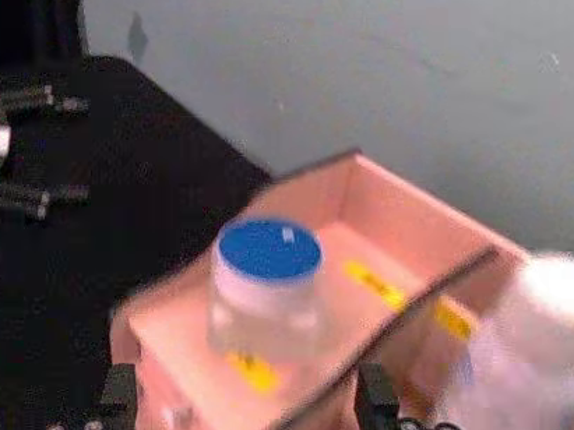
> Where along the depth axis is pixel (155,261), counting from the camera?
18.3 inches
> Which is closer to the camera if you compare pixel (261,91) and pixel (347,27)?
pixel (347,27)
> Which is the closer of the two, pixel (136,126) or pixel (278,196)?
pixel (278,196)
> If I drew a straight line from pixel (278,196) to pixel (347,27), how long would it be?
7.7 inches
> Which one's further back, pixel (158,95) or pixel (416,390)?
pixel (158,95)
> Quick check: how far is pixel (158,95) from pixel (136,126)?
3.7 inches
